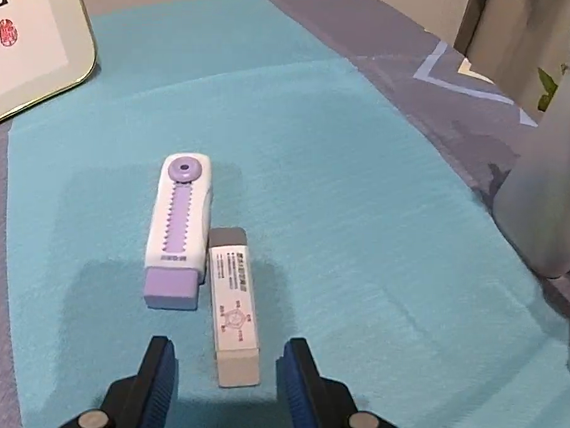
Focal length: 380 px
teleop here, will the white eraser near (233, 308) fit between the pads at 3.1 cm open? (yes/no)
yes
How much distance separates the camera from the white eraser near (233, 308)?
Roughly 13.9 cm.
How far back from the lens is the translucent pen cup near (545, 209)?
That's 14.3 cm.
